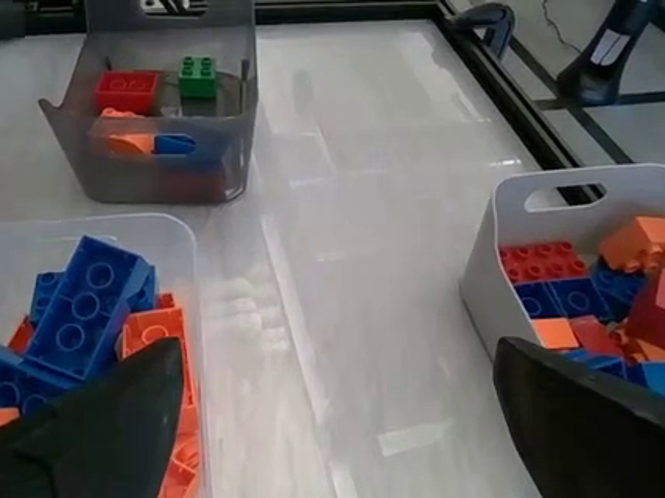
From the fingertips, the distance to the blue block seen at <578, 298> comes to two hundred seventy-five millimetres.
From the fingertips, the distance to the orange block seen at <648, 241> comes to two hundred ninety-one millimetres.
